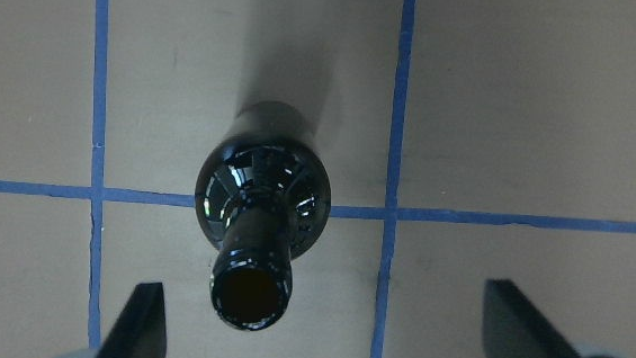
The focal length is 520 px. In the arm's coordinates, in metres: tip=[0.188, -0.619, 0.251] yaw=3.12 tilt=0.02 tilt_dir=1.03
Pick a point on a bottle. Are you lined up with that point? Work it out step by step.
Bottle: pixel (262, 182)
Where the gripper would land: (307, 197)
Error right in the image ~ -0.022 m
Error up in the image ~ 0.010 m
Image right, in the arm's axes = (cos(yaw), sin(yaw)) = (cos(3.12), sin(3.12)) = (-1.000, 0.022)
Image up, in the arm's axes = (-sin(yaw), cos(yaw)) = (-0.022, -1.000)
Move = error right * image right + error up * image up = -0.022 * (-1.000, 0.022) + 0.010 * (-0.022, -1.000) = (0.022, -0.010) m
Goal = tip + move = (0.188, -0.619) + (0.022, -0.010) = (0.210, -0.629) m
Distance to move = sqrt(0.022**2 + (-0.010)**2) = 0.024 m
Lined up (within 0.02 m)? 0.024 >= 0.02, so no
